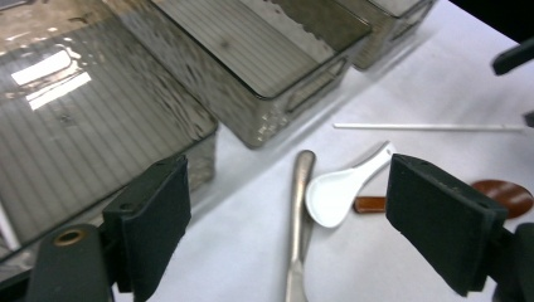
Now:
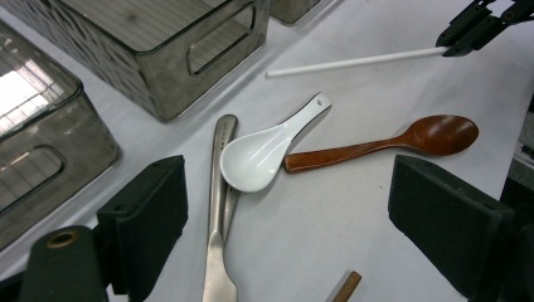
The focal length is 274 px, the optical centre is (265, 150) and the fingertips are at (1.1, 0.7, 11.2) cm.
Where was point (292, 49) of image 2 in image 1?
[364, 95]
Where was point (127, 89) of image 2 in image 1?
[225, 116]
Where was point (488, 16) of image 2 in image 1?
out of view
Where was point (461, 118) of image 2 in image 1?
[520, 188]
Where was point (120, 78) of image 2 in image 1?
[223, 106]
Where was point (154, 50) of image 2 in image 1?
[274, 97]
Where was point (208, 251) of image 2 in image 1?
[288, 274]
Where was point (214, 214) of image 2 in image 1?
[294, 242]
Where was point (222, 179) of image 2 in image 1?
[303, 211]
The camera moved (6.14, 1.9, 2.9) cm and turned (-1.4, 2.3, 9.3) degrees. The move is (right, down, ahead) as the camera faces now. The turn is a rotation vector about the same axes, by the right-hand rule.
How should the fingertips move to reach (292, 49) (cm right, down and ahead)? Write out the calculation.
Same point in image 1: (364, 95)
Lens distortion: small
With the camera's turn undone = (364, 95) rotated by (1.4, -2.3, -9.3) degrees = (342, 74)
Disparity in x = 342 - 292 = 50 px
Pixels from centre = 342 - 265 = 77 px
Depth = (focal length * move right - pixels from centre * move ahead) / disparity = (274 * 6.14 - 77 * 2.9) / 50 = (1682.36 - 223.3) / 50 = 1459.06 / 50 = 29.2 cm
Right of the camera = (x - centre x) * depth / focal length = (292 - 265) * 29.2 / 274 = 2.9 cm
Down from the camera = (y - centre y) * depth / focal length = (49 - 150) * 29.2 / 274 = -10.8 cm
Offset = (right, down, depth) - fingertips = (2.9, -10.8, 29.2) - (1.1, 0.7, 11.2) = (1.8, -11.5, 18.0) cm
Is that point where the fingertips would close? no
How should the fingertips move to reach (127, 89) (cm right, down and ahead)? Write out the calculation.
Same point in image 1: (225, 116)
Lens distortion: small
With the camera's turn undone = (225, 116) rotated by (1.4, -2.3, -9.3) degrees = (208, 117)
Disparity in x = 208 - 127 = 81 px
Pixels from centre = 208 - 265 = -57 px
Depth = (focal length * move right - pixels from centre * move ahead) / disparity = (274 * 6.14 - (-57) * 2.9) / 81 = (1682.36 - (-165.3)) / 81 = 1847.66 / 81 = 22.8 cm
Right of the camera = (x - centre x) * depth / focal length = (127 - 265) * 22.8 / 274 = -11.5 cm
Down from the camera = (y - centre y) * depth / focal length = (89 - 150) * 22.8 / 274 = -5.1 cm
Offset = (right, down, depth) - fingertips = (-11.5, -5.1, 22.8) - (1.1, 0.7, 11.2) = (-12.6, -5.8, 11.6) cm
Is that point where the fingertips would close? no
